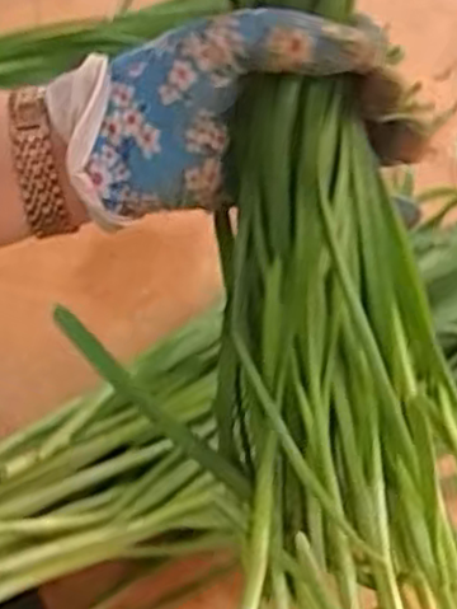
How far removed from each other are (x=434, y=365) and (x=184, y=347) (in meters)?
0.20

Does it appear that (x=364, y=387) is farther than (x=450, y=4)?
No

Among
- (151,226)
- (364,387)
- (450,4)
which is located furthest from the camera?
(450,4)

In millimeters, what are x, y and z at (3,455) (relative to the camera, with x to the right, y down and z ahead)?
(-118, 77, 489)

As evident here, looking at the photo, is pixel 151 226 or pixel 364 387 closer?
pixel 364 387

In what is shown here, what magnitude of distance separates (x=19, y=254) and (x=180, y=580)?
0.23 m

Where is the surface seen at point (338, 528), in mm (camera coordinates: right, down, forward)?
(38, 76, 334)

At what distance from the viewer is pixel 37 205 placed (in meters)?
0.36

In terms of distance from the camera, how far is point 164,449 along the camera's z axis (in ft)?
1.64

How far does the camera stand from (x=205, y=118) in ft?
1.14

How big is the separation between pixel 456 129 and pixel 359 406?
46.6 cm

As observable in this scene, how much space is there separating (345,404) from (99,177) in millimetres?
127

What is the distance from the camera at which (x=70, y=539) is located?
17.76 inches

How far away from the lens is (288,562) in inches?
13.80

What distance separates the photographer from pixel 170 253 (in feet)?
2.02

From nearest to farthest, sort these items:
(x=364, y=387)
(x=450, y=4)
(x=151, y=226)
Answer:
(x=364, y=387), (x=151, y=226), (x=450, y=4)

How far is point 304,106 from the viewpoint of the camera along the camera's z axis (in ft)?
1.10

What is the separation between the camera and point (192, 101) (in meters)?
0.34

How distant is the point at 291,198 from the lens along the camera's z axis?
1.108ft

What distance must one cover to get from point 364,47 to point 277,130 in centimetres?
4.5

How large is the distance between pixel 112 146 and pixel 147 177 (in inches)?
0.73

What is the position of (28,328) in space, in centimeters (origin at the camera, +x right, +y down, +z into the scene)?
(-12.3, 1.4, 56.4)
